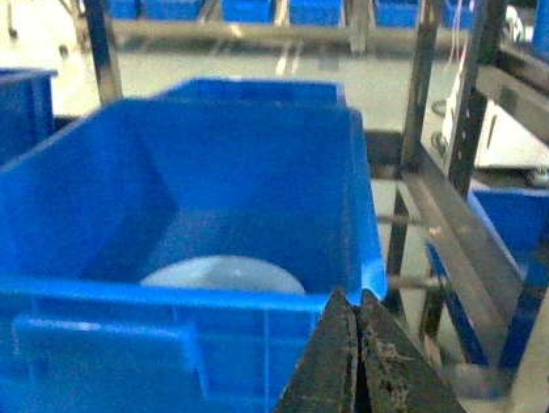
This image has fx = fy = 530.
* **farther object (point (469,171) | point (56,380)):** point (469,171)
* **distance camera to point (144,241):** 70.3 centimeters
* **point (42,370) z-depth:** 34.1 centimeters
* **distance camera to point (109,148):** 67.7 centimeters
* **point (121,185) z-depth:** 71.2 centimeters
